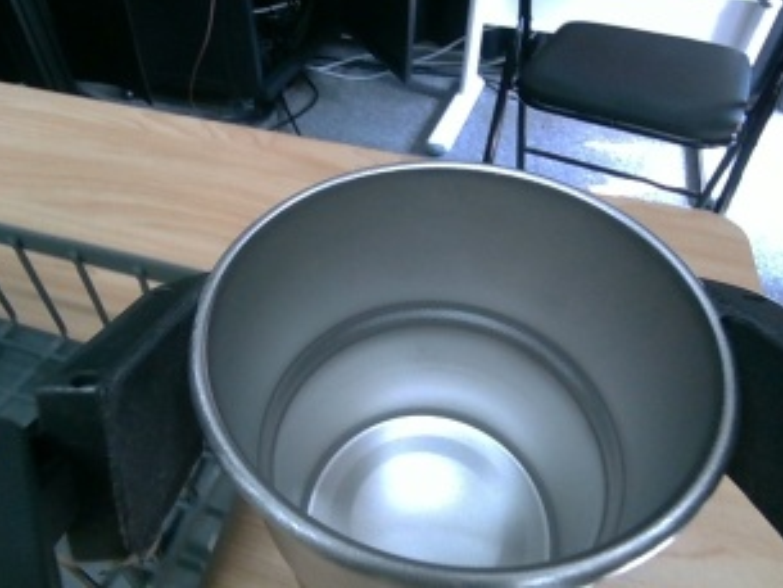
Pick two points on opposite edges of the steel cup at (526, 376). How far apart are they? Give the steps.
Actual span ≈ 7.1 cm
Edge pixels: (191, 376), (732, 376)
Span in pixels = 732 − 191 = 541 px
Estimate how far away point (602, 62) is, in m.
1.003
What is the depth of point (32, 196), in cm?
39.2
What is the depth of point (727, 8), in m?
1.463
